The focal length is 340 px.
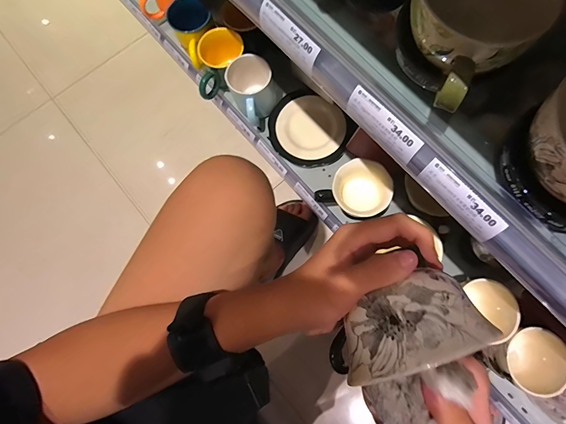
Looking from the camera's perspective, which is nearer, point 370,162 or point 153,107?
point 370,162

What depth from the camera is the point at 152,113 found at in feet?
3.424

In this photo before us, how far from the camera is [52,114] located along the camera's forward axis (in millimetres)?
1024

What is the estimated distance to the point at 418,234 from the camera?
0.751 feet

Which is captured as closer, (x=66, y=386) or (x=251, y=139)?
(x=66, y=386)

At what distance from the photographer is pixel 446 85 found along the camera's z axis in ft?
0.785

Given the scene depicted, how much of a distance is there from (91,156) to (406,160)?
1109mm

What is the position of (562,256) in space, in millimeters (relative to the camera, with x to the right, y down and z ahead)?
(239, 39, 269)

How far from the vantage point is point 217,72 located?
67.1 centimetres

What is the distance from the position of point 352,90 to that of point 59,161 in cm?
111.1

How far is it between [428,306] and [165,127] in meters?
1.003

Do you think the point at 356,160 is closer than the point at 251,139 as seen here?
Yes

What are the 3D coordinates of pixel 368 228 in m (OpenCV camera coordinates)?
(0.063, 0.012, 0.241)

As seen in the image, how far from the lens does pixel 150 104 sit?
1.041 m

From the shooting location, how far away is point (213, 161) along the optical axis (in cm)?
33.8

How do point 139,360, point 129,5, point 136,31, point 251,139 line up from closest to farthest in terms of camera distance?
point 139,360 → point 251,139 → point 129,5 → point 136,31

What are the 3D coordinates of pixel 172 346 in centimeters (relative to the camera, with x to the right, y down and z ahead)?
(-8.2, 10.3, 26.8)

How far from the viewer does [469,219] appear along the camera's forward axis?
309 millimetres

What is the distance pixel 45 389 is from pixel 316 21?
0.414 metres

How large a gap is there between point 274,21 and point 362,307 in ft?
1.064

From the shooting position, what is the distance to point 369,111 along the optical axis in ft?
1.110

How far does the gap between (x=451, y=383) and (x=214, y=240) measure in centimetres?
21.1

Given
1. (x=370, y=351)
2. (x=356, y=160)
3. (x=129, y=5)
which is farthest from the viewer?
(x=129, y=5)
